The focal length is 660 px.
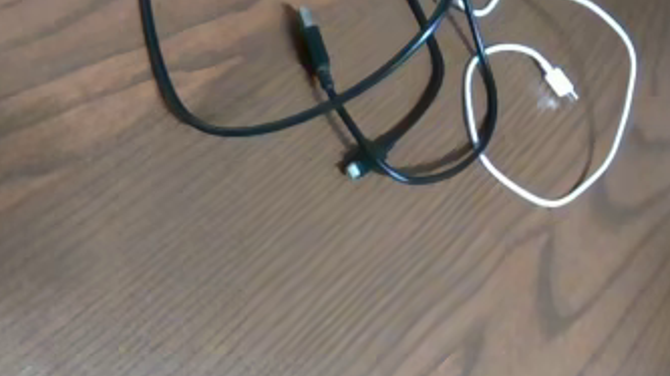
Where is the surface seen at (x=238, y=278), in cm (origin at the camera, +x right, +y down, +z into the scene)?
(-4.2, 3.9, 27.6)

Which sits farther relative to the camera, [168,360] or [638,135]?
[638,135]

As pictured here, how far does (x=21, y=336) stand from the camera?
220 millimetres

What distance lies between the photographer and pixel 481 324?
1.140 feet

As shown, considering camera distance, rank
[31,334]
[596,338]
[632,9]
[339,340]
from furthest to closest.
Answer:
[632,9] → [596,338] → [339,340] → [31,334]

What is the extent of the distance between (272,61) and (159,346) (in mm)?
147

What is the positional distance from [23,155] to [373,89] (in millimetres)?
183

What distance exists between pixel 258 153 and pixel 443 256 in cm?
11.4

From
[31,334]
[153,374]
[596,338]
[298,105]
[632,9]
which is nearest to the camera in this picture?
[31,334]

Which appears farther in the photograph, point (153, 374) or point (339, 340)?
point (339, 340)

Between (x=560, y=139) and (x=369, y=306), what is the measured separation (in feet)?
0.625

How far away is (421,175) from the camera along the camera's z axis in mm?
353

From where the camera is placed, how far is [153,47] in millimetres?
281

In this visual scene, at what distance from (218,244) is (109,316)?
0.183ft

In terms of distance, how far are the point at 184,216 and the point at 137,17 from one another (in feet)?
0.302

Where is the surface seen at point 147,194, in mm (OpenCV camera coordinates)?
(-77, 2, 263)

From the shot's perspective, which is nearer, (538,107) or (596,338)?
(596,338)

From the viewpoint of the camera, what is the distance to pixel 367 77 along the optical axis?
35.0 centimetres

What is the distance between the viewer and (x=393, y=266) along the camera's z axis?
32.5 centimetres

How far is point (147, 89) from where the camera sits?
0.906 ft

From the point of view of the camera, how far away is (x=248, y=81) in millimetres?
307

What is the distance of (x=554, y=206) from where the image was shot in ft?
1.336

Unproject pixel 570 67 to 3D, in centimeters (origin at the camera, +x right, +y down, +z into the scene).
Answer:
(15.4, -8.0, 45.8)
